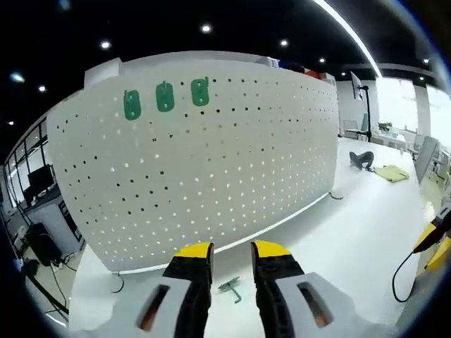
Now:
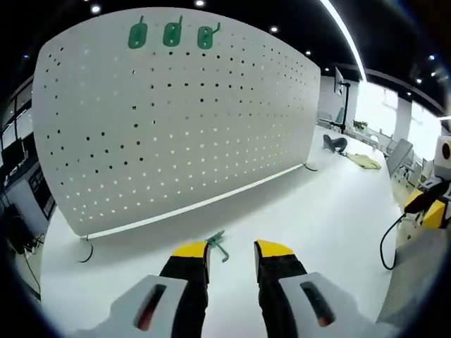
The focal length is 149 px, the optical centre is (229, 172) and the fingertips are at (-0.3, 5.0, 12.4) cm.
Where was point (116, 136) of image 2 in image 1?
[130, 186]
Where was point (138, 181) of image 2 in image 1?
[156, 224]
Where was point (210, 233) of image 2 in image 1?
[226, 278]
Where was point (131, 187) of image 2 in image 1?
[150, 229]
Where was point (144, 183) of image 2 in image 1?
[162, 225]
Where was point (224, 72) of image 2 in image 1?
[227, 126]
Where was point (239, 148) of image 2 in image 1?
[255, 188]
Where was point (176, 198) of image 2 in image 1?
[194, 237]
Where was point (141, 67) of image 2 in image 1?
[143, 138]
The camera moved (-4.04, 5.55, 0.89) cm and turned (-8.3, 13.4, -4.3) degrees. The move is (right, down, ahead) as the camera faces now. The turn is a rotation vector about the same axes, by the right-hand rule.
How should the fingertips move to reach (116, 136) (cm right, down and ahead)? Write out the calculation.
Same point in image 1: (130, 186)
Lens distortion: too large to triangulate
Depth by eye ≈ 15.8 cm
Right of the camera ≈ -15.6 cm
Down from the camera ≈ -5.0 cm
Offset = (right, down, depth) - fingertips = (-15.6, -5.0, 15.8) - (-0.3, 5.0, 12.4) = (-15.3, -10.0, 3.4) cm
Between the fingers? no
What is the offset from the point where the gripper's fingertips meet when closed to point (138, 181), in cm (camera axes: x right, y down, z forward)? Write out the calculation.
Same point in image 1: (156, 224)
Lens distortion: too large to triangulate
Depth by eye ≈ 20.5 cm
Right of the camera ≈ -14.5 cm
Down from the camera ≈ 1.4 cm
Offset = (right, down, depth) - fingertips = (-14.5, 1.4, 20.5) - (-0.3, 5.0, 12.4) = (-14.2, -3.6, 8.1) cm
Between the fingers? no
